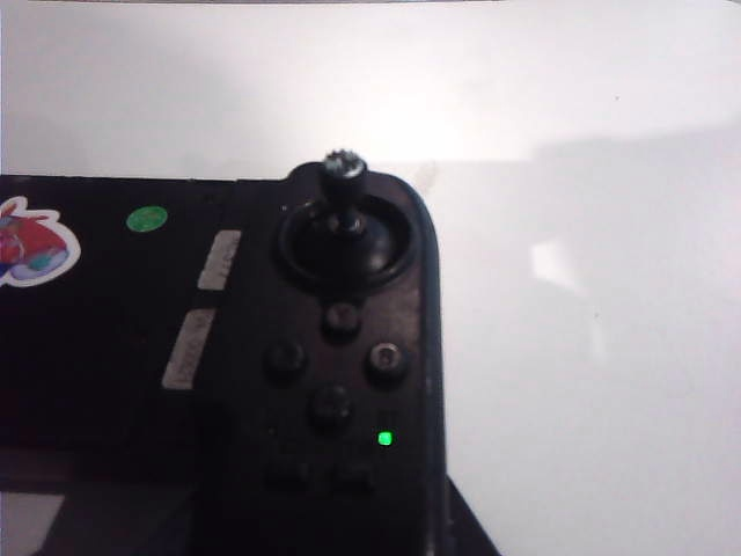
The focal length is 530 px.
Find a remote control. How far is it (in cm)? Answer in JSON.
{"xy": [317, 390], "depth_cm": 8.9}
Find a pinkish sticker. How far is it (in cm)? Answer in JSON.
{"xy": [39, 248], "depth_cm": 13.3}
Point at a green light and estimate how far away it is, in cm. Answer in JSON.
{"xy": [384, 437], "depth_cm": 8.5}
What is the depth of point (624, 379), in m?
0.142
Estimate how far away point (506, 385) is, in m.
0.142
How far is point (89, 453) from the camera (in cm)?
9.8
